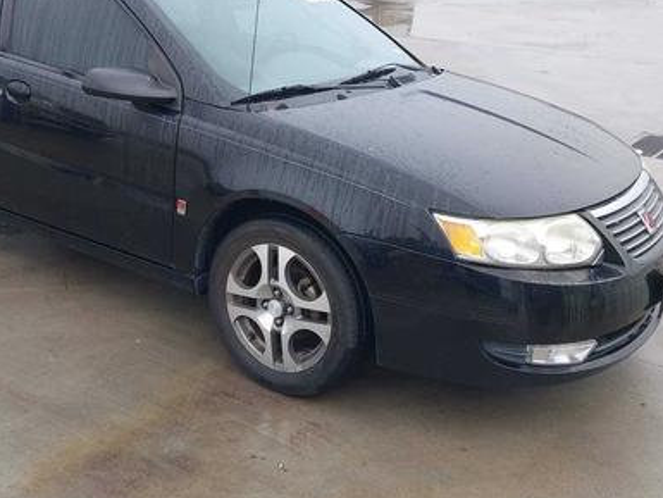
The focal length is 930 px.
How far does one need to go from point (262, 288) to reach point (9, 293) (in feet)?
4.82

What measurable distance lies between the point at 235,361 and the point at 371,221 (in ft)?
2.96

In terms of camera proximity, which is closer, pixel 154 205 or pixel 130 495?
pixel 130 495

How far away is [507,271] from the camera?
3134mm

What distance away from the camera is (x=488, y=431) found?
137 inches

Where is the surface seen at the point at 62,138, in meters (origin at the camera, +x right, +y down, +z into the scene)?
(-1.16, -0.48, 3.93)

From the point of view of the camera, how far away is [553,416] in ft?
11.9

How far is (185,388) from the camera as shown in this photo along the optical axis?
360 centimetres

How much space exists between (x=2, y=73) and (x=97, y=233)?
35.1 inches

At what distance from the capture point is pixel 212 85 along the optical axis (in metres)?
3.62

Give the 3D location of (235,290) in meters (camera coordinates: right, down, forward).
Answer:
(-0.37, 0.16, 3.60)

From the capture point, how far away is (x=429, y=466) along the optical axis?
10.6 ft

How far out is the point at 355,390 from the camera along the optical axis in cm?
367

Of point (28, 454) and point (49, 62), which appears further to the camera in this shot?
point (49, 62)

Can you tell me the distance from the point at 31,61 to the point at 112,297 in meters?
1.15

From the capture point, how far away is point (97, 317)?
162 inches

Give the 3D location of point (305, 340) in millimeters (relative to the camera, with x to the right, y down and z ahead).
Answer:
(-100, 344, 3551)

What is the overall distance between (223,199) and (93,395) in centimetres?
89

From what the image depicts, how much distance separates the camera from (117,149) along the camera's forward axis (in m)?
3.78

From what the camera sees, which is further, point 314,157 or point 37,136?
point 37,136

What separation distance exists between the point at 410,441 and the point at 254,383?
0.67m
